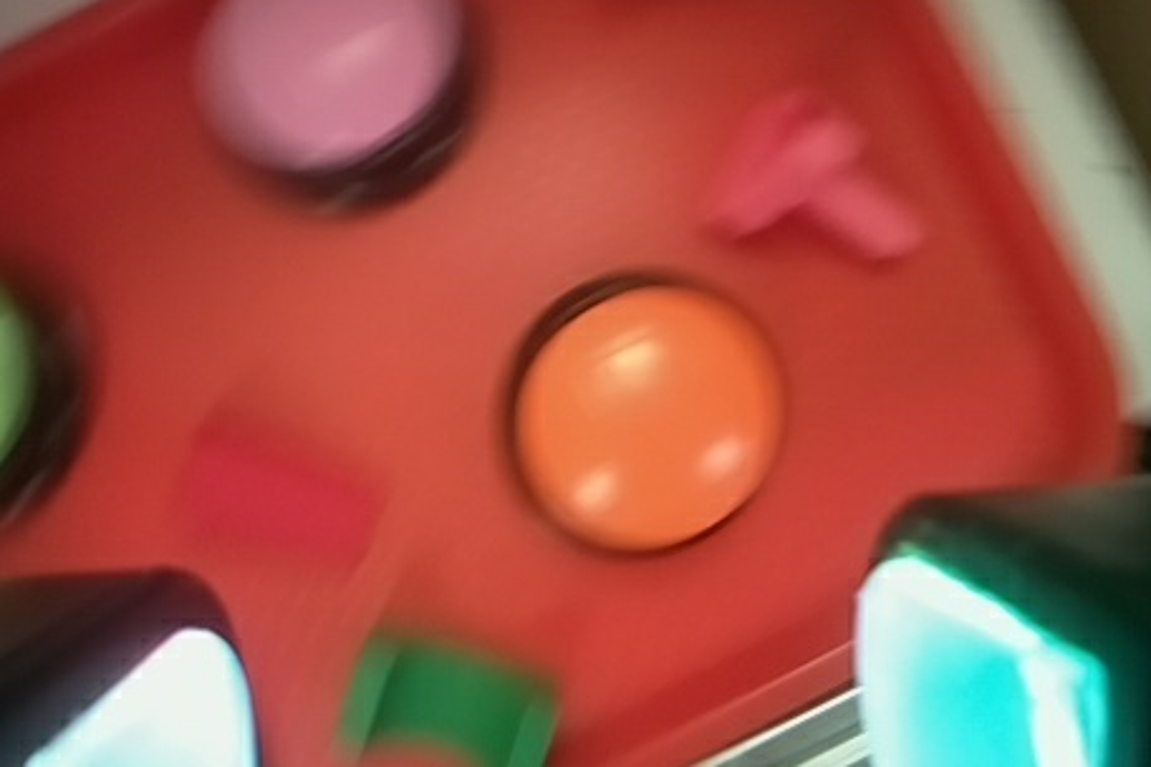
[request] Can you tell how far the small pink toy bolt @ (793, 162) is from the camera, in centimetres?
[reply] ~24.8 centimetres
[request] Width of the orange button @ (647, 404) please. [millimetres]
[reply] ~81 millimetres
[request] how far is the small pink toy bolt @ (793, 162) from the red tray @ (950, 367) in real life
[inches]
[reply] ~3.6 inches
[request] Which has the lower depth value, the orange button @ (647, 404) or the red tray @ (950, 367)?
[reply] The orange button
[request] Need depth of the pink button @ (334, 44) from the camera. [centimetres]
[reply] ~25.5 centimetres
